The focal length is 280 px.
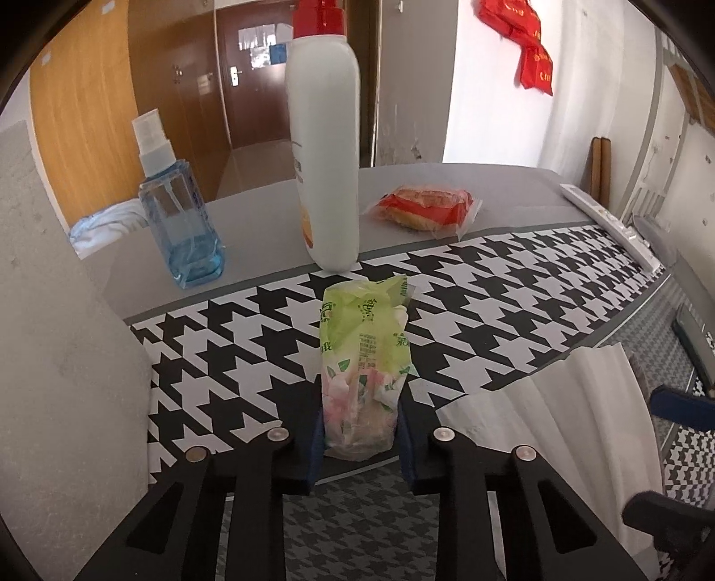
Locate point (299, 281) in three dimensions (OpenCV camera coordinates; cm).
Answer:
(-3.9, -1.9, 17.6)

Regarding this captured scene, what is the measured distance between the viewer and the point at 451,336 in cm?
14.8

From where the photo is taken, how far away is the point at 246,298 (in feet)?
0.55

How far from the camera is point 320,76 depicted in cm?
9.0

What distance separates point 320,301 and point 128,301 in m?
0.17

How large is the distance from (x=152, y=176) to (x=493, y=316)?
8.94 inches

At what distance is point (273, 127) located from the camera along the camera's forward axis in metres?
2.73

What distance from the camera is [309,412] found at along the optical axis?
9.0cm

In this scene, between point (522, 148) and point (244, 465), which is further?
point (522, 148)

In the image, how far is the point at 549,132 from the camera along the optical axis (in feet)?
3.44

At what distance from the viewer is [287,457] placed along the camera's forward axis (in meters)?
0.07

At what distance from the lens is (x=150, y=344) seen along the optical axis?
0.466ft

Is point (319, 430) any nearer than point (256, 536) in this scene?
No

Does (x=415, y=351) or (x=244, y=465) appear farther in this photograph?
(x=415, y=351)

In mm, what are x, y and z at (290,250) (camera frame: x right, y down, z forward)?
(-51, -45, 197)

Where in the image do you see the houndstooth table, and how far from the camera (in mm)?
(514,286), 175 mm

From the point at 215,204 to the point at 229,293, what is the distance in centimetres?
14.9

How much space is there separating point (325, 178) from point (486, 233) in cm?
15.3
